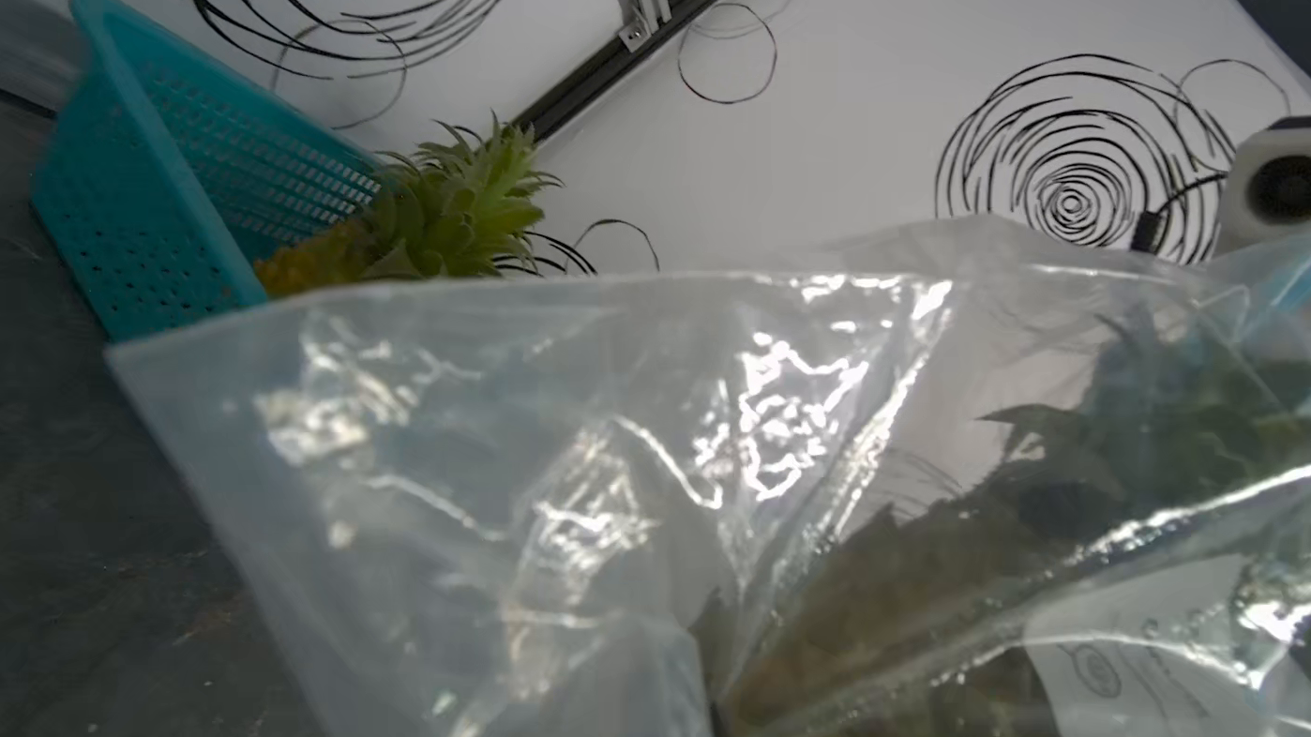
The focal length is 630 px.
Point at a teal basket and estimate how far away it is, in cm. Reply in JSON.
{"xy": [154, 183], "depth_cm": 30.3}
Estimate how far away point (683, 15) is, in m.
0.74
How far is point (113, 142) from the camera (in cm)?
31.0
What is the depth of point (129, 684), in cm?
25.3
